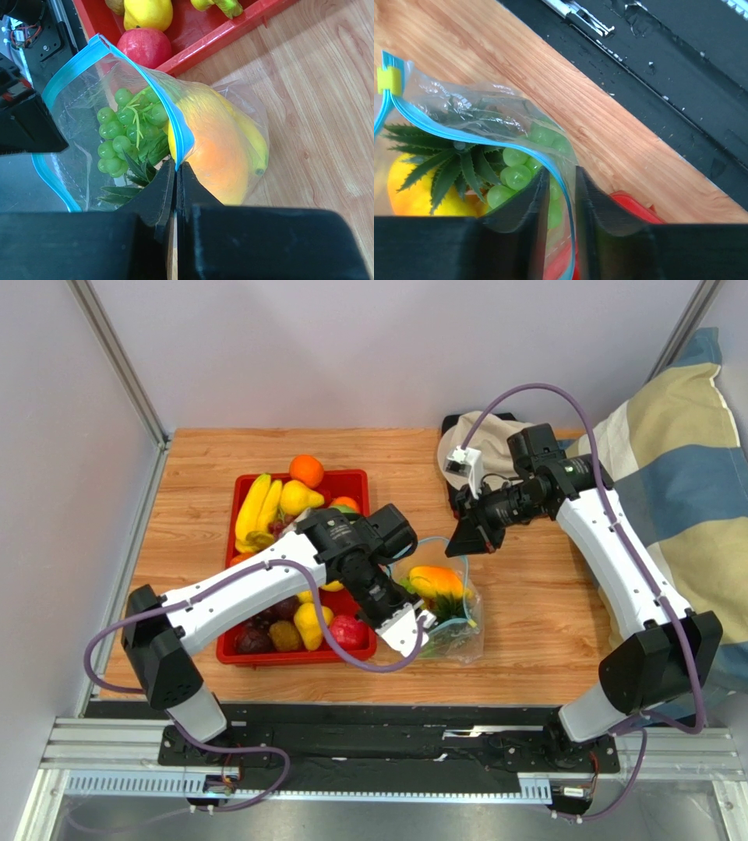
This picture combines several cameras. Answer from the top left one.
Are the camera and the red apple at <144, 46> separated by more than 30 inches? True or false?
false
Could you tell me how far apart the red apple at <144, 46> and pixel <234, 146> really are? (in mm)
~212 millimeters
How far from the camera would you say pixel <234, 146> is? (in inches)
~7.6 inches
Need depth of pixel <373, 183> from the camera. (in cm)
~31.3 centimeters
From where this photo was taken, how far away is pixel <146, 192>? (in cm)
~9.7 centimeters
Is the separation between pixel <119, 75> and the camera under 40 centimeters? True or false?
true
